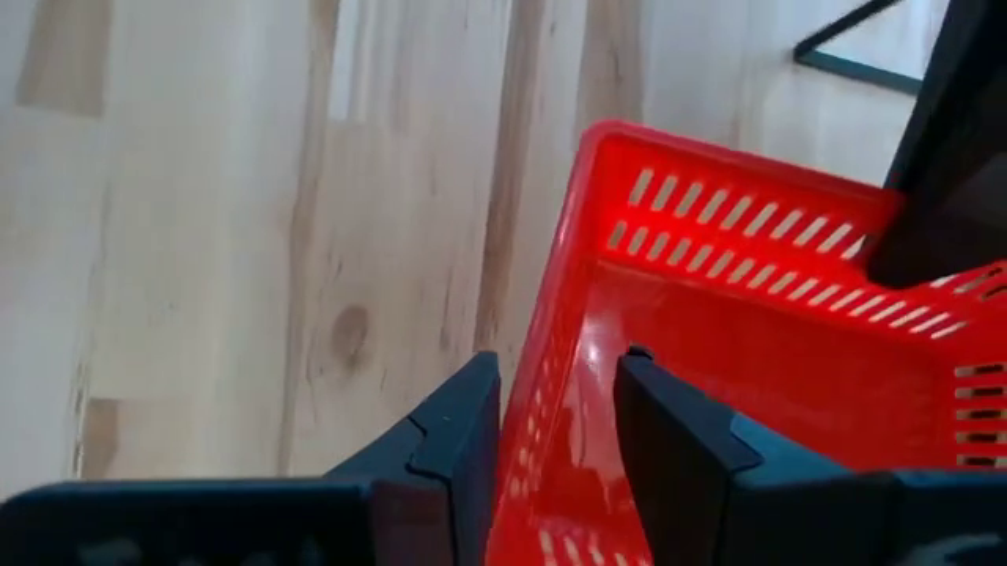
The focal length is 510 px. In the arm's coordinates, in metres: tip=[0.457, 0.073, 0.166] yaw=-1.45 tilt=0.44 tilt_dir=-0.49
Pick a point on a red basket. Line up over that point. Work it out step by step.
Red basket: at (789, 329)
Where the gripper would land: (448, 317)
Gap right in the image ~ 0.114 m
Gap up in the image ~ 0.002 m
Image right, in the arm's axes = (cos(yaw), sin(yaw)) = (cos(-1.45), sin(-1.45)) = (0.121, -0.993)
Image up, in the arm's axes = (-sin(yaw), cos(yaw)) = (0.993, 0.121)
Move = gap right * image right + gap up * image up = 0.114 * (0.121, -0.993) + 0.002 * (0.993, 0.121) = (0.016, -0.113) m
New position = tip + move = (0.457, 0.073) + (0.016, -0.113) = (0.473, -0.040) m
Distance to move = sqrt(0.016**2 + (-0.113)**2) = 0.114 m
Already lined up (within 0.02 m)? 0.114 >= 0.02, so no
